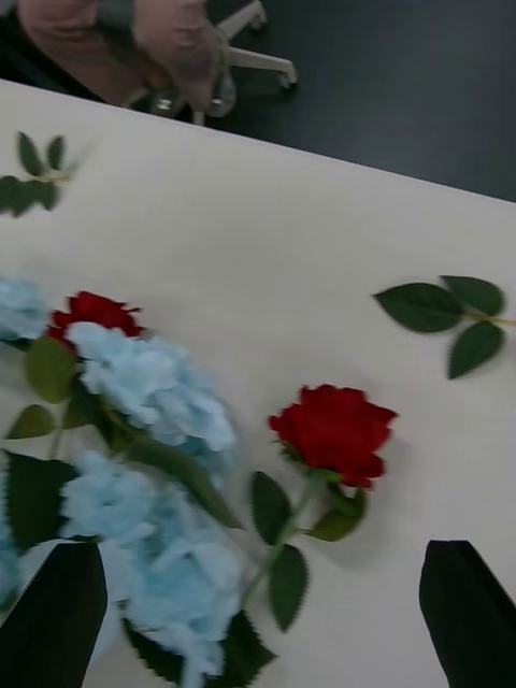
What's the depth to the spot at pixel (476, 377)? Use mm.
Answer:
338 mm
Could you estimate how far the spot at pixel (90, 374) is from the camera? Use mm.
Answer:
334 mm
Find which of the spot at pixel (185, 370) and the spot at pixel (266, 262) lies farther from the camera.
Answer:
The spot at pixel (266, 262)
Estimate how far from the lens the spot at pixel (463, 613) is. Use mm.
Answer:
85 mm
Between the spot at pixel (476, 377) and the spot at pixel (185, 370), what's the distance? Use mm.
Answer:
232 mm
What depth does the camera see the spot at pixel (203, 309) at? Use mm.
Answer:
425 mm
